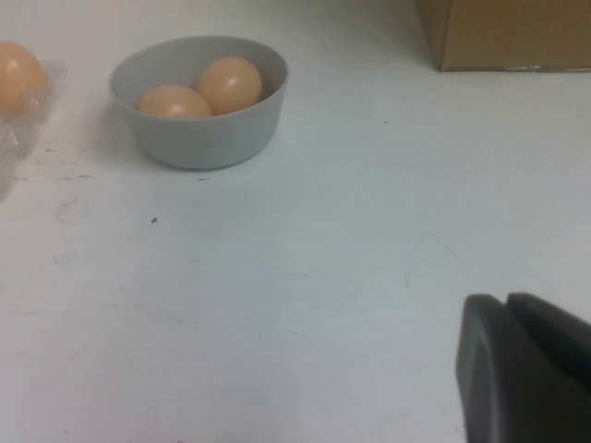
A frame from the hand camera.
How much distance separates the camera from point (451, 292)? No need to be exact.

I'd estimate 0.28 meters.

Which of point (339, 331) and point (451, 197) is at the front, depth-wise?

Point (339, 331).

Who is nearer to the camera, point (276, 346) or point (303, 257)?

That would be point (276, 346).

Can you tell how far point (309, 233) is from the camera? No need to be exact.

Close to 0.32 meters.

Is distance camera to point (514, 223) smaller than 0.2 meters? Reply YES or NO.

NO.

